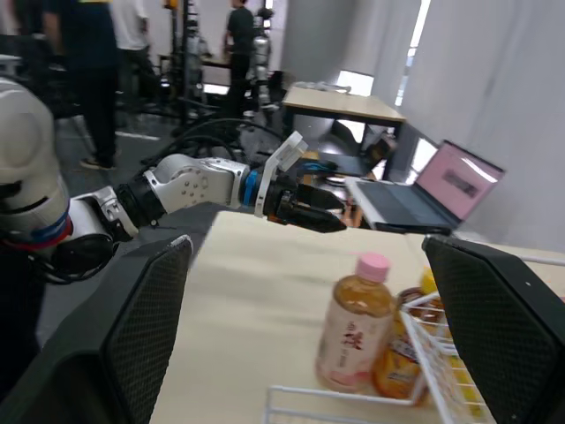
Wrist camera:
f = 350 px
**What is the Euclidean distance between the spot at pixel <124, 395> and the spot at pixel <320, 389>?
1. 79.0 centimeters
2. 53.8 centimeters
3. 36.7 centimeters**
3

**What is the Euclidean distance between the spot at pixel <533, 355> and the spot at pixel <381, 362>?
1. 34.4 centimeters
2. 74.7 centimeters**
1

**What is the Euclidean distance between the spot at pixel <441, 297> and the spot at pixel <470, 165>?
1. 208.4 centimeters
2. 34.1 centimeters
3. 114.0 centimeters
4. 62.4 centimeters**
3

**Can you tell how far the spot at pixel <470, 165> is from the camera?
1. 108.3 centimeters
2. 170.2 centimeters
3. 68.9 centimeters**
1

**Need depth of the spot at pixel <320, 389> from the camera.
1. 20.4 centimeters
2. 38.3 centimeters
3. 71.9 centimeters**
2

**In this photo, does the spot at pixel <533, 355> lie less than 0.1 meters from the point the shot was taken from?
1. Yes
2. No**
1

